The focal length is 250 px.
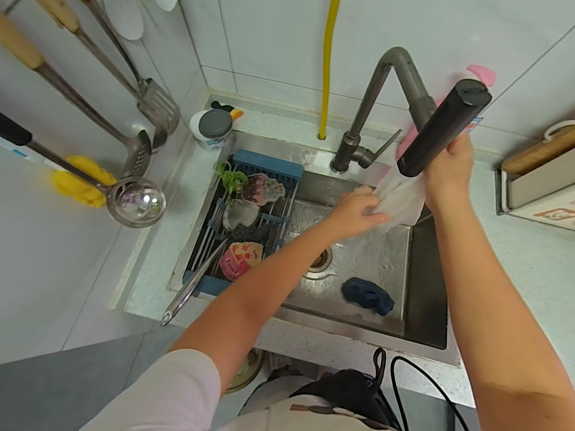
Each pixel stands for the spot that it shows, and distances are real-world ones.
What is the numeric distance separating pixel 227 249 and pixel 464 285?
514mm

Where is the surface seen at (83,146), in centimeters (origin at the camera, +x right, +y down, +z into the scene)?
(-34.1, -11.5, 41.1)

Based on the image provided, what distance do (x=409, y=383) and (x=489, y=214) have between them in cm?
46.7

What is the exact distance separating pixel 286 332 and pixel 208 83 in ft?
2.236

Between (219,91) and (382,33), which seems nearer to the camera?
(382,33)

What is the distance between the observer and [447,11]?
452 mm

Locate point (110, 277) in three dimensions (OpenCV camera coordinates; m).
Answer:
(-0.359, 0.127, 0.501)

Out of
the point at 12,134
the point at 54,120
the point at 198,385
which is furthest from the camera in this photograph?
the point at 54,120

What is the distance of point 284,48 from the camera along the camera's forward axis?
1.852ft

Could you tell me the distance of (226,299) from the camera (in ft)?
1.058

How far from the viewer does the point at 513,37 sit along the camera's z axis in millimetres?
449

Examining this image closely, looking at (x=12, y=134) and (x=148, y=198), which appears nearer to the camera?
(x=12, y=134)

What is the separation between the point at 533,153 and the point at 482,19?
0.322 meters

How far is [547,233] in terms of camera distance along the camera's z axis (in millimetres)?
644

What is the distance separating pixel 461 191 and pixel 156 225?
2.006ft

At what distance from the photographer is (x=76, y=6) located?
0.310 meters

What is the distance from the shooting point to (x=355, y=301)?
2.351 ft

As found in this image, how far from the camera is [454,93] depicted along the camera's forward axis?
0.776 ft

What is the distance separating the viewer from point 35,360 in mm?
375

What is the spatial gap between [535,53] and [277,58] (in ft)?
1.650

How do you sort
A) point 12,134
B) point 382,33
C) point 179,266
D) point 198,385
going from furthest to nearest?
point 179,266
point 382,33
point 12,134
point 198,385

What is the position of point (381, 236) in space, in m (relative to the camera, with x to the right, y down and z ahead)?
(0.312, 0.072, 0.826)

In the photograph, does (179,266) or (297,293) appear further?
(297,293)
